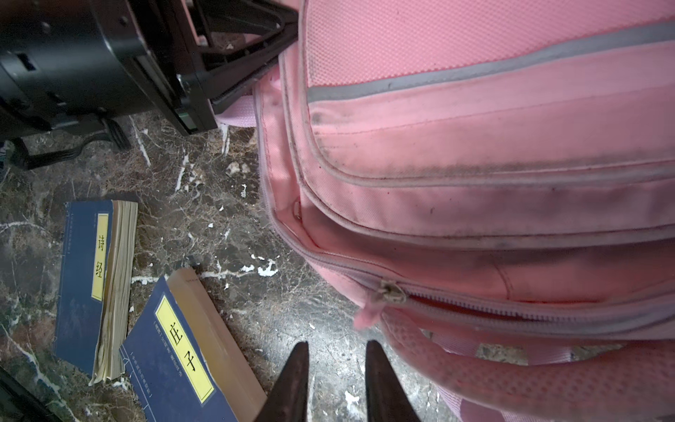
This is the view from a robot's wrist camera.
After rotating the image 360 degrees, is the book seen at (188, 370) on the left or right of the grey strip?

left

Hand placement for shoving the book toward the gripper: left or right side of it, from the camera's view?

left

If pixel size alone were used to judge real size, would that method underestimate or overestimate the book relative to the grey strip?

underestimate

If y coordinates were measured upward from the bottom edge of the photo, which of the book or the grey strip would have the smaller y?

the book

